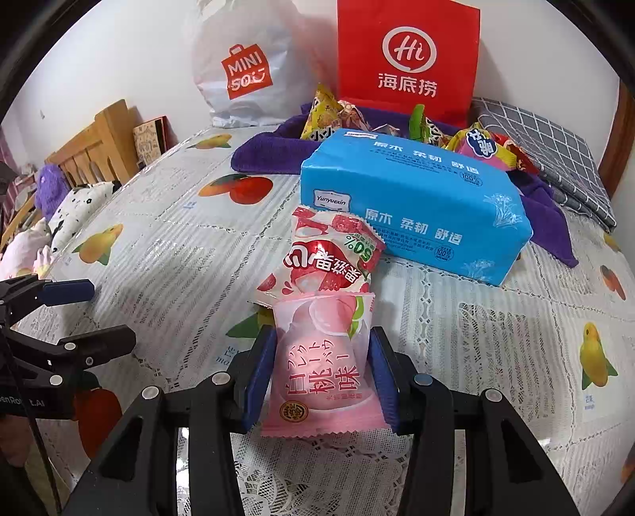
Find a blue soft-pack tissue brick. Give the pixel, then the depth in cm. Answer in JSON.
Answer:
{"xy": [417, 206], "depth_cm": 13.2}

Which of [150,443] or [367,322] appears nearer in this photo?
[150,443]

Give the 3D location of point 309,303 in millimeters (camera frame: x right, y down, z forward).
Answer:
(-6, 16, 115)

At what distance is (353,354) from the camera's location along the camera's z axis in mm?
99

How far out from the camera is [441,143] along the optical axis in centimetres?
23.2

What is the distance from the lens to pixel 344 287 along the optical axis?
13.0 cm

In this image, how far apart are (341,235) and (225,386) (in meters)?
0.102

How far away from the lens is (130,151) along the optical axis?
1.860 feet

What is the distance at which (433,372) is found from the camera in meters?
0.110

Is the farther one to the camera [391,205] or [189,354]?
[391,205]

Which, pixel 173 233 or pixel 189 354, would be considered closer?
pixel 189 354

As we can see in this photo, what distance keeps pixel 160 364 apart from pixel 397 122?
1.379 ft

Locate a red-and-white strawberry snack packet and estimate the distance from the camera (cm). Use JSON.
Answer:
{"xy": [322, 258], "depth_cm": 13.3}

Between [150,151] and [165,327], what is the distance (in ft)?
2.527

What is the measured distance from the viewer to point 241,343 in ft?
0.397

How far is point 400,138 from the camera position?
16.8 cm

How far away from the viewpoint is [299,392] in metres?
0.091

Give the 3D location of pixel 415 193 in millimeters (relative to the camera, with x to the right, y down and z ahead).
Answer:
(53, -44, 127)
